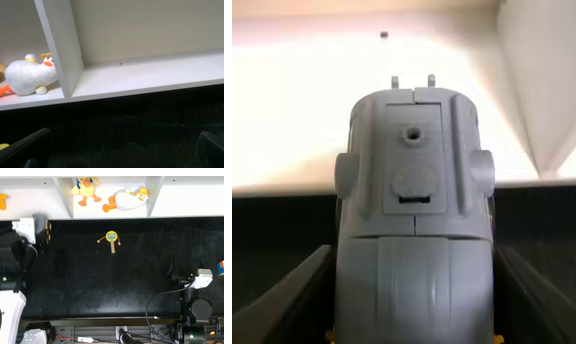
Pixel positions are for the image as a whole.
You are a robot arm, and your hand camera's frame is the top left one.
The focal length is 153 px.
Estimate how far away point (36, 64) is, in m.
0.328
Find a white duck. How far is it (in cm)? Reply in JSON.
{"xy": [28, 76], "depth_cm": 31.4}
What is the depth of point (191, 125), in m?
0.327
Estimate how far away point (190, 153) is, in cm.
26.8
